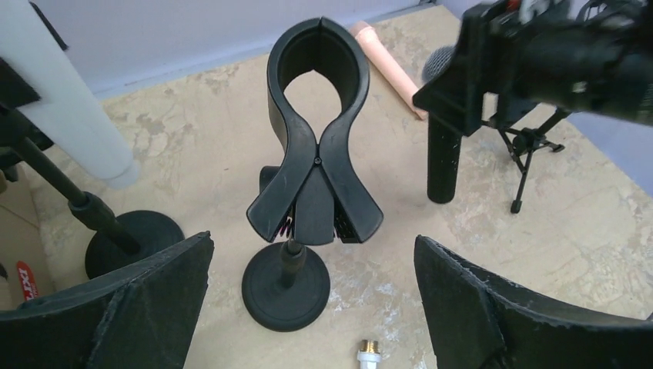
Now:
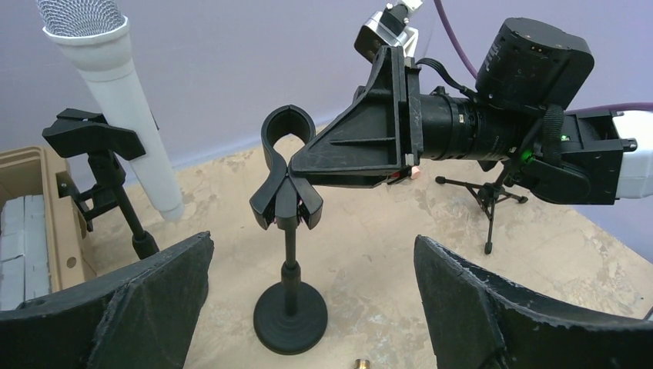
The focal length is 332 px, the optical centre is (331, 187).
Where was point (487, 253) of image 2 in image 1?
[513, 212]
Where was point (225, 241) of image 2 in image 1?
[205, 187]
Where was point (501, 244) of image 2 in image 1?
[530, 201]
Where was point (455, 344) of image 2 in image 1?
on the gripper
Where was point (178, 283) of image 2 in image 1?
on the gripper
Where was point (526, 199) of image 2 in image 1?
[562, 148]
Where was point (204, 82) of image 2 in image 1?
out of view
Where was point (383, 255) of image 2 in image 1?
[397, 211]
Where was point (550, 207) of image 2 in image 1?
[586, 159]
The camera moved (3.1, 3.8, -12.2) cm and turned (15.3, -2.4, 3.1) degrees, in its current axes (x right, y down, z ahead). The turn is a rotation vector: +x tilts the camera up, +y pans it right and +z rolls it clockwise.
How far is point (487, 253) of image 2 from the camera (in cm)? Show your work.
Match in image 1: (513, 212)
Lens distortion: small
With the camera's turn undone = (513, 212) rotated by (-15.3, 2.4, -3.1) degrees = (546, 296)
Disparity in x = 546 - 487 = 59 px
Pixels from centre = 546 - 331 = 215 px
Depth = (focal length · move right - pixels from centre · move ahead) / disparity = (332 · 3.1 - 215 · (-12.2)) / 59 = (1029.2 - (-2623)) / 59 = 3652.2 / 59 = 61.9 cm
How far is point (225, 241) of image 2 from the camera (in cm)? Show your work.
Match in image 1: (205, 187)
Lens distortion: small
With the camera's turn undone = (205, 187) rotated by (-15.3, 2.4, -3.1) degrees = (219, 284)
Disparity in y = 284 - 241 = 43 px
Pixels from centre = 284 - 187 = 97 px
Depth = (focal length · move down - pixels from centre · move ahead) / disparity = (332 · 3.8 - 97 · (-12.2)) / 43 = (1261.6 - (-1183.4)) / 43 = 2445 / 43 = 56.9 cm
